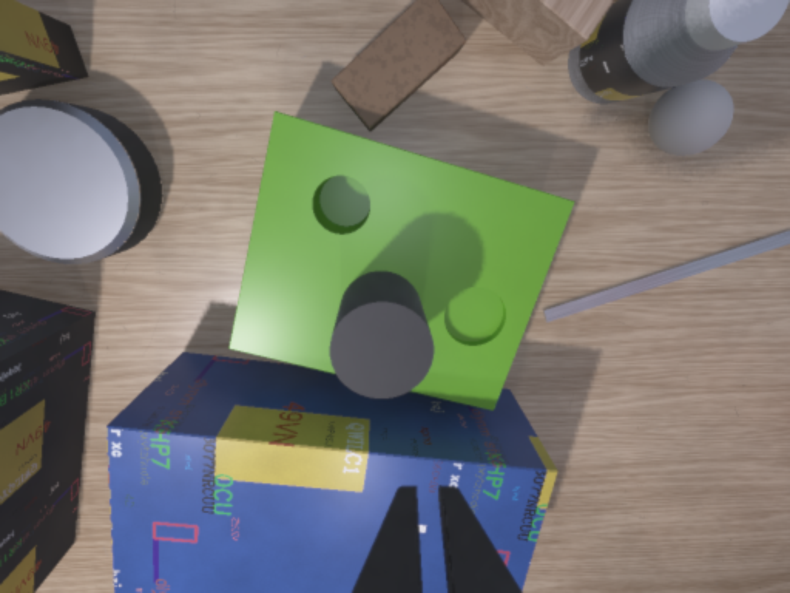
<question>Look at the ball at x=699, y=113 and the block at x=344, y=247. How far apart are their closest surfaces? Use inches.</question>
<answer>Approximately 2.5 inches.</answer>
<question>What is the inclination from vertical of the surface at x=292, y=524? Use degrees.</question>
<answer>Approximately 90°.</answer>
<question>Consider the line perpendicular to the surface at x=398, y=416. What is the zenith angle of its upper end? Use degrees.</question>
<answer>Approximately 90°.</answer>
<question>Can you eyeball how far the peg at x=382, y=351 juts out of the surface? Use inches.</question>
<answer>Approximately 2.2 inches.</answer>
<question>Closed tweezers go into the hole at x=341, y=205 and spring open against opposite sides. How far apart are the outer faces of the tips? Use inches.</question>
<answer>Approximately 1.2 inches.</answer>
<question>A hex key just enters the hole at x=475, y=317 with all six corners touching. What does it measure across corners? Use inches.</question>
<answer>Approximately 1.4 inches.</answer>
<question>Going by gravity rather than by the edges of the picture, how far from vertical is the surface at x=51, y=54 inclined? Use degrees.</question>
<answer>Approximately 0°.</answer>
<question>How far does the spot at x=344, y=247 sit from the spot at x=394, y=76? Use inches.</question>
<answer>Approximately 3.6 inches.</answer>
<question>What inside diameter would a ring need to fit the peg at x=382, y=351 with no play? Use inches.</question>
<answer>Approximately 1.8 inches.</answer>
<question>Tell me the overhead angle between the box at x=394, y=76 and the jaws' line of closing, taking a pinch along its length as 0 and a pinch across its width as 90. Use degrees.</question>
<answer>Approximately 40°.</answer>
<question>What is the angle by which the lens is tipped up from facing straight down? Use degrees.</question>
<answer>Approximately 17°.</answer>
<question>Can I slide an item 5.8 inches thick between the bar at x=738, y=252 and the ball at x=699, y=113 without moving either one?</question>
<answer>No.</answer>
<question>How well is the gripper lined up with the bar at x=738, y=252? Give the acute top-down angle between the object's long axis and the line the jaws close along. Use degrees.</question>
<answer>Approximately 19°.</answer>
